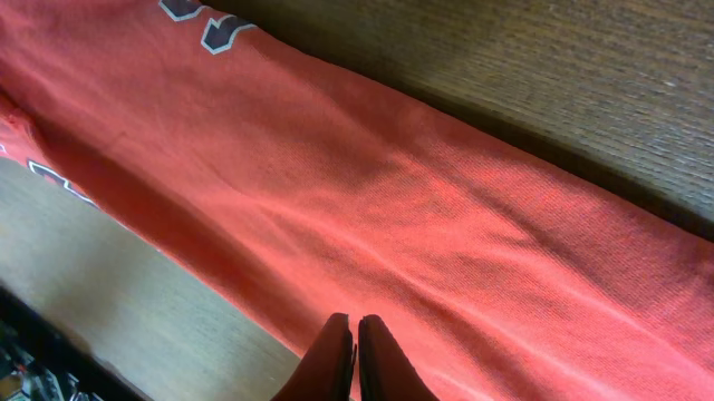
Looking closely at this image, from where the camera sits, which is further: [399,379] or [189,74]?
[189,74]

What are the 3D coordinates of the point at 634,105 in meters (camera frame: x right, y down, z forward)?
(0.079, -0.027, 0.101)

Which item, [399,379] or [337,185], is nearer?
[399,379]

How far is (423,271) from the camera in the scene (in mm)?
135

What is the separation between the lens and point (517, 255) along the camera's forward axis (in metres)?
0.115

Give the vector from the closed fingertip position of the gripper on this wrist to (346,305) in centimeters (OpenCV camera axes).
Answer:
(-0.3, 1.4, 7.3)

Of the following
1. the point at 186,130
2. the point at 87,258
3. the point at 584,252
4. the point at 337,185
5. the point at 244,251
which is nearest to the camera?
the point at 584,252

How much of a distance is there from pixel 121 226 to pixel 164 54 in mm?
163

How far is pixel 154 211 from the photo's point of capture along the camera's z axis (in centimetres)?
19.2

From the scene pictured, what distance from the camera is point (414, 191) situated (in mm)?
120

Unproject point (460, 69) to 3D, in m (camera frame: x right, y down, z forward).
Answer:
(0.034, -0.042, 0.117)

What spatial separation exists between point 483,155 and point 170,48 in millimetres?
127

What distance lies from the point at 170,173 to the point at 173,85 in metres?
0.046

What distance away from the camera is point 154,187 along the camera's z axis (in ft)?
0.620

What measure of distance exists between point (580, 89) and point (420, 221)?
2.44 inches

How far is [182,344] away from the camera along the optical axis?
0.287 metres

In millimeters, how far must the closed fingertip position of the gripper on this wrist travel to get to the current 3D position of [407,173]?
53

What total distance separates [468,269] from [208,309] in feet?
0.634

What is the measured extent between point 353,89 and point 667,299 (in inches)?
4.40

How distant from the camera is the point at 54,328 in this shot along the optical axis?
41.7 cm

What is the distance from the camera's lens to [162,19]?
0.141m

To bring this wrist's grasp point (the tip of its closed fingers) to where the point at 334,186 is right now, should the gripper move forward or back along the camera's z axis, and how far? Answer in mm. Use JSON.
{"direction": "forward", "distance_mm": 36}

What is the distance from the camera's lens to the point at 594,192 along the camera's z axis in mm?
104

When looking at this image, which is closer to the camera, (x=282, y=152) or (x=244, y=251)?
(x=282, y=152)

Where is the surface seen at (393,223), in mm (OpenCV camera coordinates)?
(14, 8, 128)

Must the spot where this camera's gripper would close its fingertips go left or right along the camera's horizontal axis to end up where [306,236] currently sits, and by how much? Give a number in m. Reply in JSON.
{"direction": "left", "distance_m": 0.021}

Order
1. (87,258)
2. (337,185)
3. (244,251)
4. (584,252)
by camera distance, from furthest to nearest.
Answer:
(87,258) → (244,251) → (337,185) → (584,252)
